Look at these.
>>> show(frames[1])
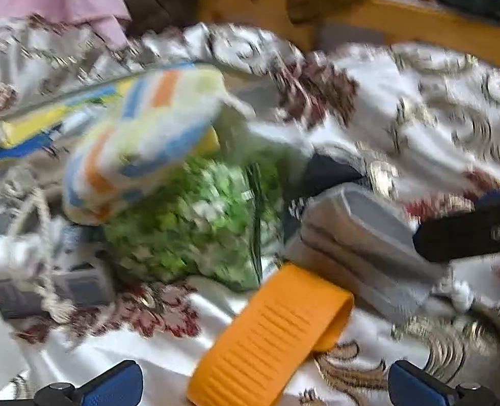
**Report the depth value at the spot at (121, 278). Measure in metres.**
0.238 m

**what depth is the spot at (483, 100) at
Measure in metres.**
0.344 m

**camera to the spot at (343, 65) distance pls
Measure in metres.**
0.447 m

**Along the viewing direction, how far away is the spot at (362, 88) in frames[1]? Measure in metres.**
0.416 m

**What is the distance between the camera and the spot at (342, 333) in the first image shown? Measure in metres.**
0.204 m

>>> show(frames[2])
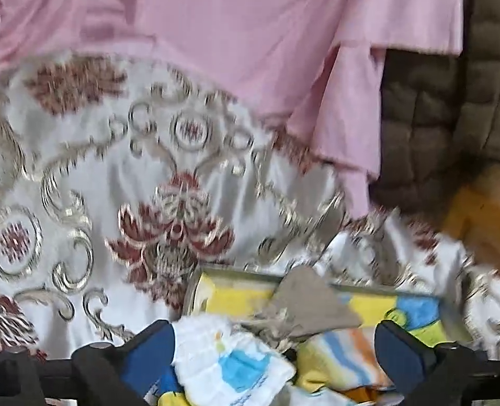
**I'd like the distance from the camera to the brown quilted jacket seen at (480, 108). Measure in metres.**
0.582 m

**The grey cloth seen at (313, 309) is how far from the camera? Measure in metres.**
0.429 m

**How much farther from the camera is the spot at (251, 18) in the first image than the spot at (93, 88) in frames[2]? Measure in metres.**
0.174 m

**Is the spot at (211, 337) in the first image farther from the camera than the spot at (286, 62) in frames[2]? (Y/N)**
N

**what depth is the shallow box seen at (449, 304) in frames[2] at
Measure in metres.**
0.486 m

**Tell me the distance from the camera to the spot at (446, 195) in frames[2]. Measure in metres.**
0.692 m

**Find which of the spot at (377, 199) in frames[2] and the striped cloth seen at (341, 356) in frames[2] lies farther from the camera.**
the spot at (377, 199) in frames[2]

